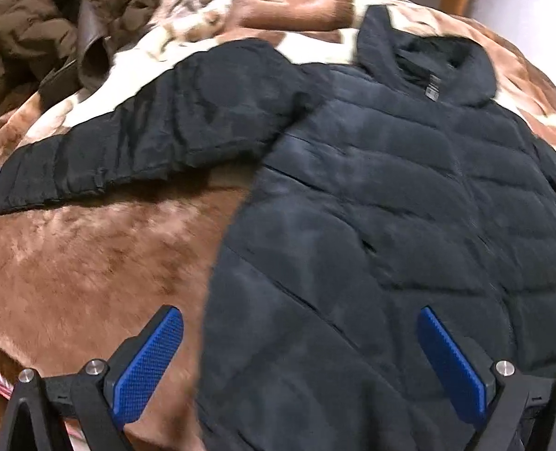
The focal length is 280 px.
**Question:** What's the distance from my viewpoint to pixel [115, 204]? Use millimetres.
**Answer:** 256 mm.

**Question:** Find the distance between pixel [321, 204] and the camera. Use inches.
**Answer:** 8.7 in.

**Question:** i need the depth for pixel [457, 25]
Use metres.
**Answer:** 0.559 m.

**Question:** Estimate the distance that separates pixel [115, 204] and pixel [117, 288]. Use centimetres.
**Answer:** 10.1 cm.

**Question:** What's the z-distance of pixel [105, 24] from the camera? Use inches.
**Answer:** 12.9 in.

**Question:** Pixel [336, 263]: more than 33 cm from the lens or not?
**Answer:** No.

